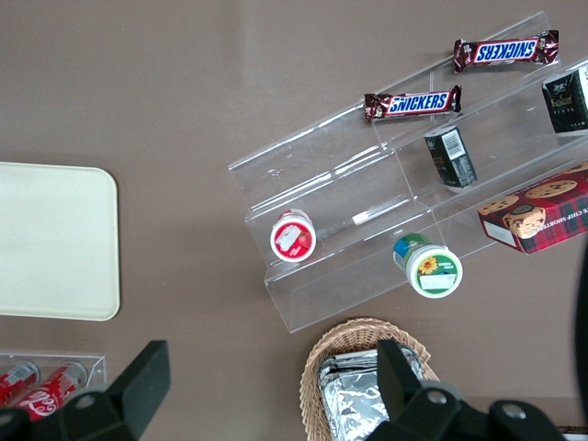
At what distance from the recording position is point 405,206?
562 millimetres

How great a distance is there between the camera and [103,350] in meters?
0.626

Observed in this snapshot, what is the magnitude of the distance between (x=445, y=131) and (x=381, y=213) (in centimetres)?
17.4

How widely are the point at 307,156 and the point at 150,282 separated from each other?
0.328 meters

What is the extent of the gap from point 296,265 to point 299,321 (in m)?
0.081

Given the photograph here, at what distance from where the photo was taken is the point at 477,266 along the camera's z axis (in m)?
0.579

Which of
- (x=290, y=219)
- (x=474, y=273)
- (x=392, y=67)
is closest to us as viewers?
(x=290, y=219)

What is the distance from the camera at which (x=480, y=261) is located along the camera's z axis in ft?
1.894

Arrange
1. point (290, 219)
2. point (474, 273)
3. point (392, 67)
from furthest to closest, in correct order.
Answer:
point (474, 273) → point (392, 67) → point (290, 219)

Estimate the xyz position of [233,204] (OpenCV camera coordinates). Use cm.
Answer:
(-10.3, -2.1, 57.0)

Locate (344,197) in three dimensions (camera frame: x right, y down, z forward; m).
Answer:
(0.070, -0.032, 0.565)

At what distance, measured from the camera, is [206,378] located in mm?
625

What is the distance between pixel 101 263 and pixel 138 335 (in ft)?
0.452

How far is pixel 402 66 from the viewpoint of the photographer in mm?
528

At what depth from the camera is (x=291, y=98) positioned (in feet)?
1.769

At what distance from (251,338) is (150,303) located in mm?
177

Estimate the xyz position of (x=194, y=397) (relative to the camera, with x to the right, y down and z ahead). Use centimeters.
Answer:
(-18.2, 31.0, 63.3)

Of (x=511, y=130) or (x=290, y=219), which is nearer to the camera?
(x=290, y=219)

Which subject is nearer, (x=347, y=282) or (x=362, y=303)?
(x=347, y=282)

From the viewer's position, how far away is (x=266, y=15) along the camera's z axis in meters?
0.522

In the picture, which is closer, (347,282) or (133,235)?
(347,282)

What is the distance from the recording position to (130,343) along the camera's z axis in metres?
0.622

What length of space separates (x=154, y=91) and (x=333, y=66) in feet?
0.876
